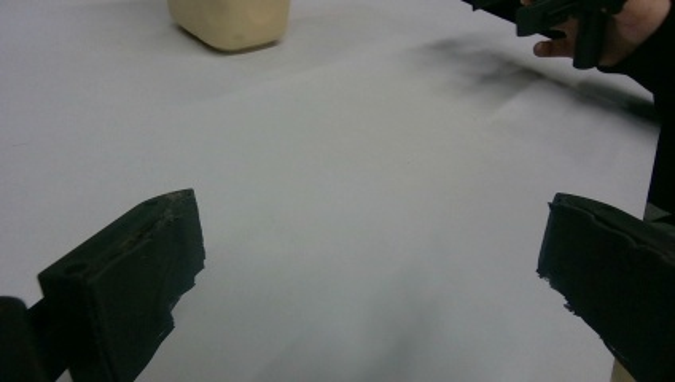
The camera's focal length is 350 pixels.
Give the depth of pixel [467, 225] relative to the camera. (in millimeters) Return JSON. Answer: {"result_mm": 201}
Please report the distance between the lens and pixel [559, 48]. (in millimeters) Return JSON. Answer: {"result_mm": 366}
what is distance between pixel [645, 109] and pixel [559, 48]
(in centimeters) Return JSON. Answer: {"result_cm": 14.2}
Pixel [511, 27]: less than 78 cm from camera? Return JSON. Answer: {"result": true}
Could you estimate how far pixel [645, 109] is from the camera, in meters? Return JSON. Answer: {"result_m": 0.403}
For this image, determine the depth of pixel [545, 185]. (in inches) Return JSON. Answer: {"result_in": 9.8}
